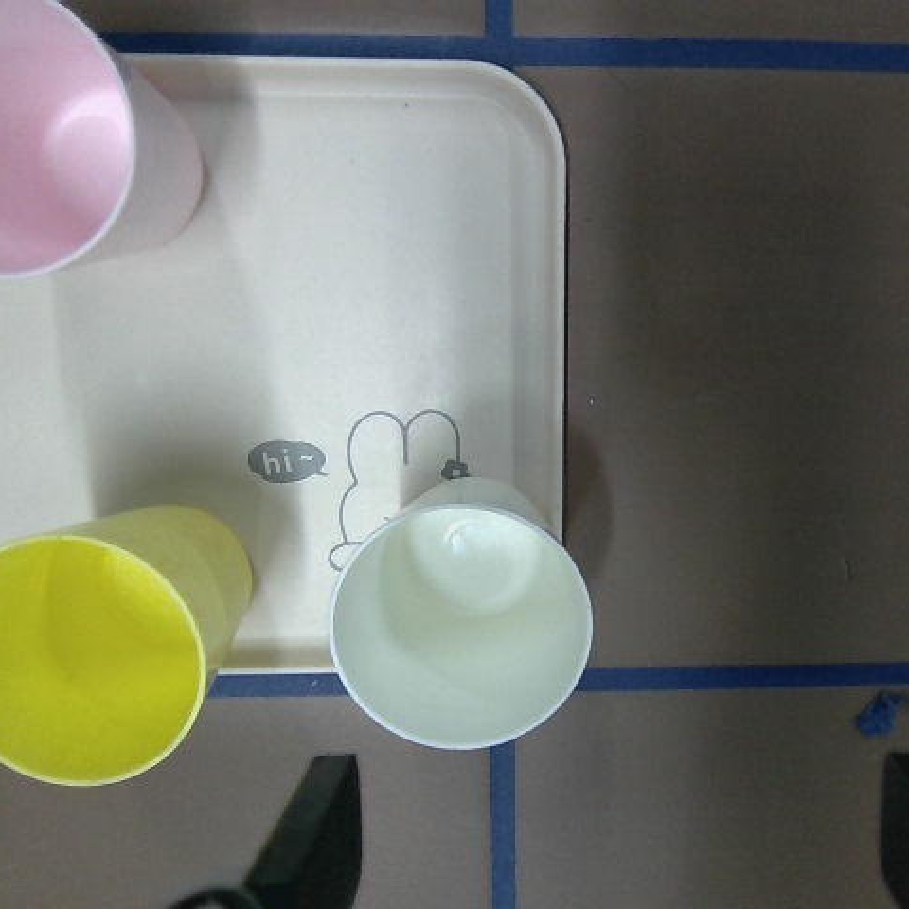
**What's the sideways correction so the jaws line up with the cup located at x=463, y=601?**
4.7 cm left.

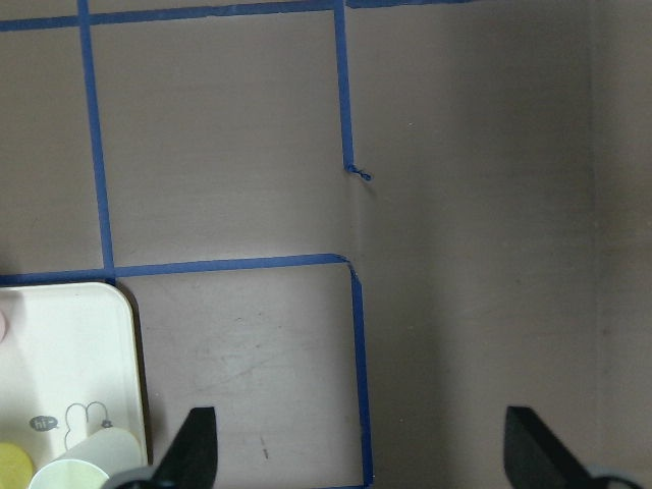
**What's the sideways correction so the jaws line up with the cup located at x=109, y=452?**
21.1 cm left.

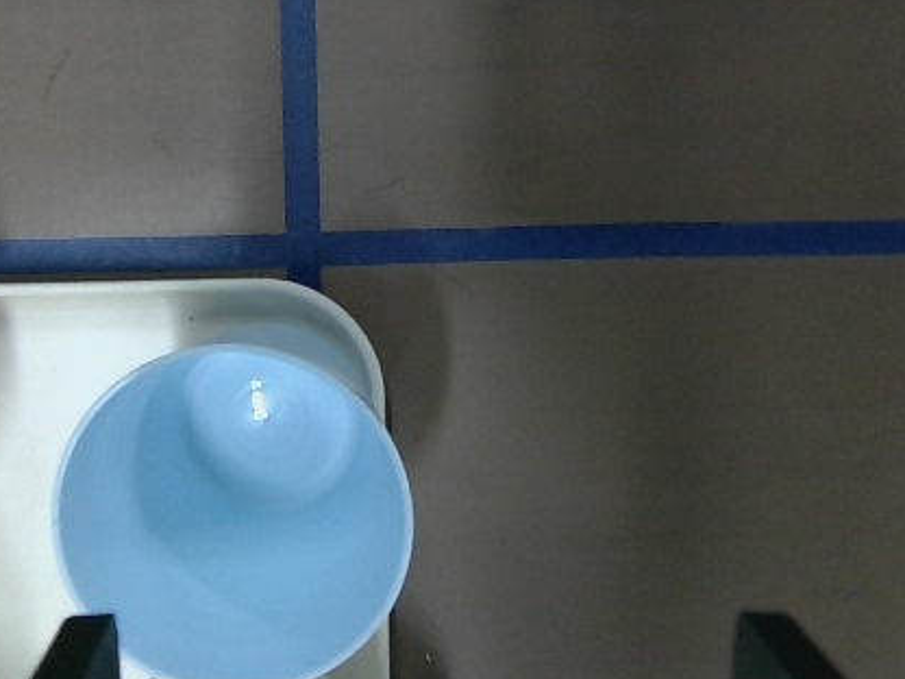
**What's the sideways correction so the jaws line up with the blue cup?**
4.6 cm left.

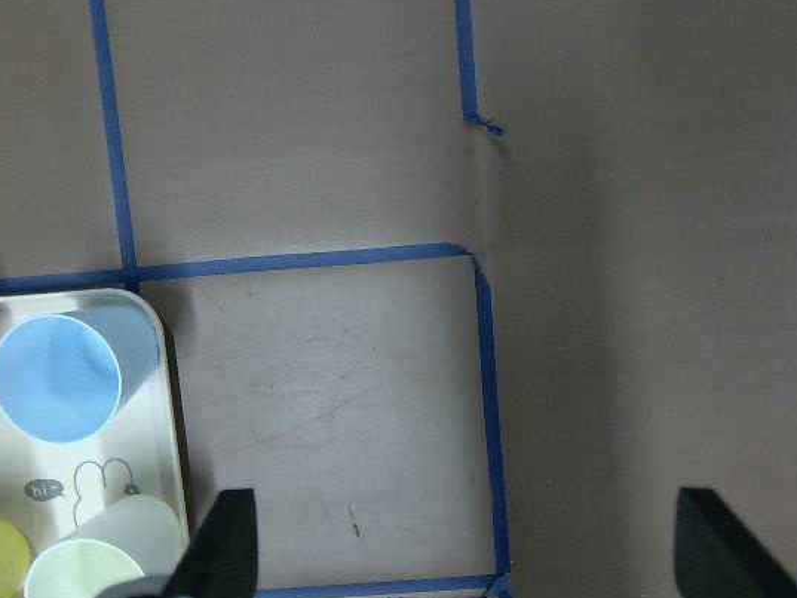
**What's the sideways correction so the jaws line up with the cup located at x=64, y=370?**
23.5 cm left.

